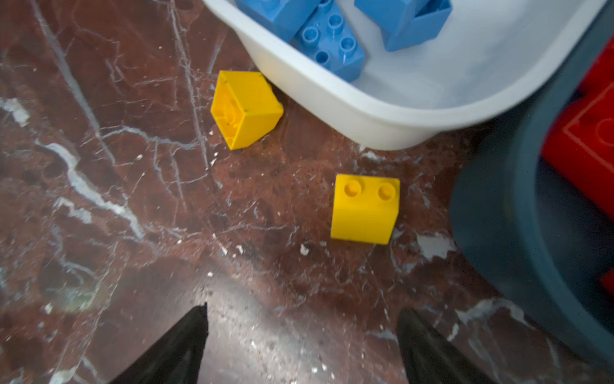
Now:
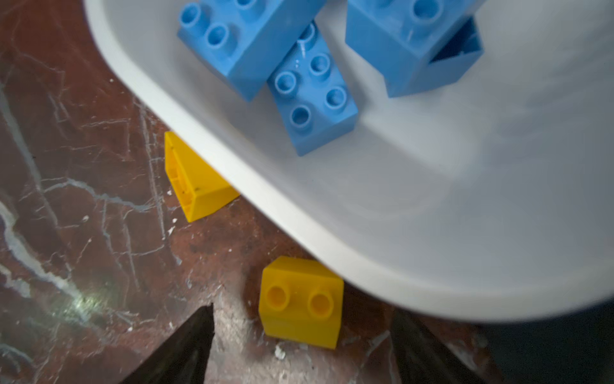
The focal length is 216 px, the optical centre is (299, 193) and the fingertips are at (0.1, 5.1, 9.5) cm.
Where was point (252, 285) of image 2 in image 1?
[281, 200]
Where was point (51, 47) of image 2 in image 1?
[107, 22]
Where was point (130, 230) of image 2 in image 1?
[178, 164]
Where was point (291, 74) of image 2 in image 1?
[314, 28]
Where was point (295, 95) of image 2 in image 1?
[316, 45]
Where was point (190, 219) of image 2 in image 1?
[232, 148]
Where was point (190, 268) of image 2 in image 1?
[229, 190]
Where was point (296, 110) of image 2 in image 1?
[319, 53]
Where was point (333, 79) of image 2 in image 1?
[344, 33]
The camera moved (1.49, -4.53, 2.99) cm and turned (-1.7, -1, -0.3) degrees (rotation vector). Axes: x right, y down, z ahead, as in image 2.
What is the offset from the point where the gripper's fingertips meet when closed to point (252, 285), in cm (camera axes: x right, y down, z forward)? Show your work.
Same point in image 1: (281, 200)
Lens distortion: small
Without the rotation = (281, 200) rotated by (1.7, 1, 0.3) degrees = (285, 193)
Parallax in y = 193 − 285 = -92 px
Pixels from centre = 193 − 193 = 0 px
Depth = (focal length × move down − pixels from centre × move ahead) ÷ parallax = (216 × (-4.53) − 0 × 2.99) ÷ (-92) = (-978.48 − 0) ÷ (-92) = -978.48 ÷ (-92) = 10.6 cm
Right of the camera ≈ -2.3 cm
Down from the camera ≈ 4.2 cm
Offset = (right, down, depth) − fingertips = (-2.3, 4.2, 10.6) − (0.1, 5.1, 9.5) = (-2.4, -0.9, 1.1) cm
Between the fingers? maybe
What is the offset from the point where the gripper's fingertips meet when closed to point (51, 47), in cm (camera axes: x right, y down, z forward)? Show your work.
Same point in image 1: (107, 22)
Lens distortion: small
Without the rotation = (107, 22) rotated by (1.7, 1, 0.3) degrees = (110, 13)
Parallax in x = 110 − 51 = 59 px
Pixels from centre = 110 − 299 = -189 px
Depth = (focal length × move right − pixels from centre × move ahead) ÷ parallax = (216 × 1.49 − (-189) × 2.99) ÷ 59 = (321.84 − (-565.11)) ÷ 59 = 886.95 ÷ 59 = 15.0 cm
Right of the camera ≈ -17.3 cm
Down from the camera ≈ -9.5 cm
Offset = (right, down, depth) − fingertips = (-17.3, -9.5, 15.0) − (0.1, 5.1, 9.5) = (-17.4, -14.6, 5.5) cm
Between the fingers? no
